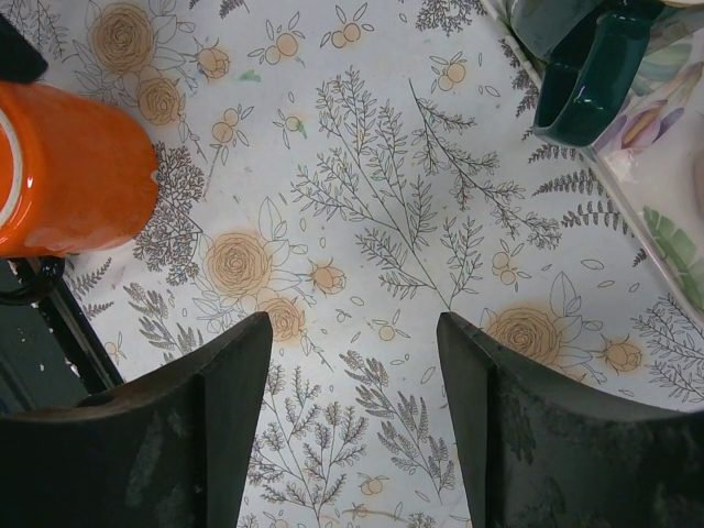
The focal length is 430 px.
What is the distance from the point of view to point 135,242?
26.5 centimetres

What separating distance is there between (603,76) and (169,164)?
0.23m

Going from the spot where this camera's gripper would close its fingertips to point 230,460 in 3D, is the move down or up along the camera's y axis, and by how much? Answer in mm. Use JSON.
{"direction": "down", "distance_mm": 27}

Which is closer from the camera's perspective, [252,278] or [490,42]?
[490,42]

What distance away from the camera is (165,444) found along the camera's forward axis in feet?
0.23

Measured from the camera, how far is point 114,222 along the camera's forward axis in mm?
233

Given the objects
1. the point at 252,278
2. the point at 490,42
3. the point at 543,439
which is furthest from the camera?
the point at 252,278

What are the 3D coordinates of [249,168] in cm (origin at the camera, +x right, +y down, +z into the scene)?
(-6.2, -5.8, 25.1)

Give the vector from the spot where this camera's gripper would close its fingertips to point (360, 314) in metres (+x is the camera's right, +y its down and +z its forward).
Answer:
(0.004, 0.007, 0.106)

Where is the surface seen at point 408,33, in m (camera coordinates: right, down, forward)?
(0.028, -0.127, 0.231)

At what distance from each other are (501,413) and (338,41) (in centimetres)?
21.9

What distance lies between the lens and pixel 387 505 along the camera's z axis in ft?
0.88

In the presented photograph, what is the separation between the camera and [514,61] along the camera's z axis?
22.7cm

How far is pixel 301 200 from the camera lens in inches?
9.84

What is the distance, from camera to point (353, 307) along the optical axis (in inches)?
10.04

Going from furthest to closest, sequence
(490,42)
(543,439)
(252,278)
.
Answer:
(252,278), (490,42), (543,439)

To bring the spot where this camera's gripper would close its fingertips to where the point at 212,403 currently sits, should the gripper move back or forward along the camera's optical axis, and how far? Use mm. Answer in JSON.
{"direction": "back", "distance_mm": 57}

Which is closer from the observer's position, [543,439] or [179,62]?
[543,439]

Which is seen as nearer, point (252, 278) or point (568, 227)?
point (568, 227)

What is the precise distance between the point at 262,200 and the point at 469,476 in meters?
0.19

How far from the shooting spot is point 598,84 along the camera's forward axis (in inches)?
5.13

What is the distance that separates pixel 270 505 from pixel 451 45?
0.979 ft

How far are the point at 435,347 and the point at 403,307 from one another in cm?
3.0

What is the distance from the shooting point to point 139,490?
6.5 cm

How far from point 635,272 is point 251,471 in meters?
0.26

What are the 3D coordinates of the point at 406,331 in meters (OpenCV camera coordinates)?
(0.029, 0.037, 0.253)

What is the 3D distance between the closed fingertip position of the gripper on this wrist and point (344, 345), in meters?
0.11
